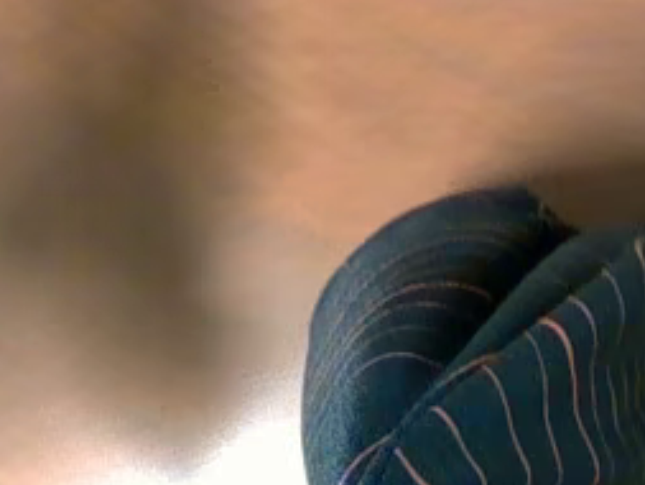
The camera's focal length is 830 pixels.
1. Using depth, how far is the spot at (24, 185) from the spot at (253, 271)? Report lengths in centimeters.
It's about 13.4 centimeters.
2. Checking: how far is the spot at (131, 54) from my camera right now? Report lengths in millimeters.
The spot at (131, 54) sits about 419 millimeters away.
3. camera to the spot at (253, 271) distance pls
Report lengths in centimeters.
38.1 centimeters from the camera.
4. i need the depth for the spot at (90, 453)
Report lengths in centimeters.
Approximately 39.2 centimeters.
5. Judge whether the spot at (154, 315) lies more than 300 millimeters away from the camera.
Yes.
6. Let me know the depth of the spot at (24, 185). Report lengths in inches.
It's roughly 16.8 inches from the lens.
